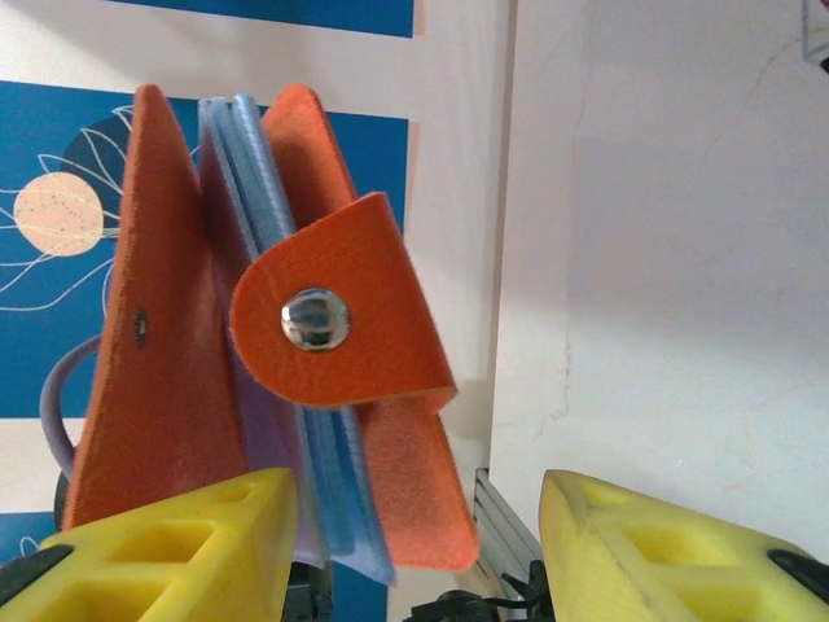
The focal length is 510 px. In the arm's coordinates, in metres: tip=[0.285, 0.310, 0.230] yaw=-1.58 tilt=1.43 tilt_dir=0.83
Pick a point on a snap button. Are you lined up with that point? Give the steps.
Snap button: at (316, 319)
Spot straight below the gripper: (419, 493)
Gap right in the image ~ 0.021 m, after correcting for the viewing angle (in raw pixels, the point is left of the landing spot)
Gap up in the image ~ 0.027 m
Image right, in the arm's axes = (cos(yaw), sin(yaw)) = (cos(-1.58), sin(-1.58)) = (-0.009, -1.000)
Image up, in the arm's axes = (-sin(yaw), cos(yaw)) = (1.000, -0.009)
Move = gap right * image right + gap up * image up = 0.021 * (-0.009, -1.000) + 0.027 * (1.000, -0.009) = (0.027, -0.021) m
Target = tip + move = (0.285, 0.310) + (0.027, -0.021) = (0.312, 0.289) m
Distance to move = sqrt(0.027**2 + (-0.021)**2) = 0.034 m
Lined up (within 0.02 m)? 0.034 >= 0.02, so no
